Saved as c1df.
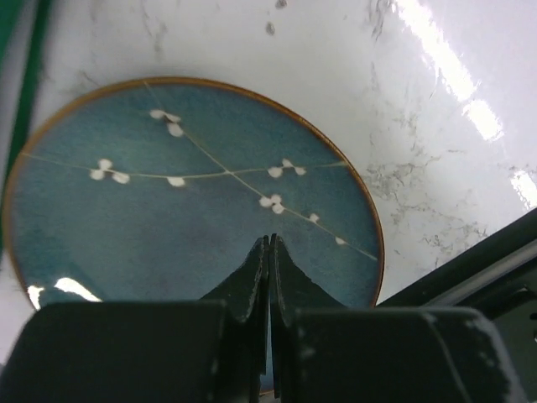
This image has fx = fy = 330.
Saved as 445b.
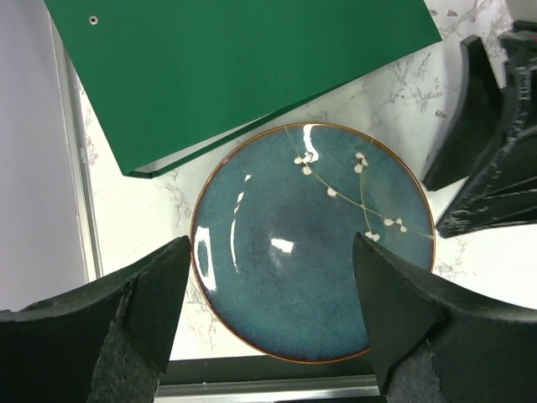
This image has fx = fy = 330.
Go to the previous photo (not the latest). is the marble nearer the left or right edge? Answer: Right.
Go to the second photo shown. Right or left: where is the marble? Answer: Right.
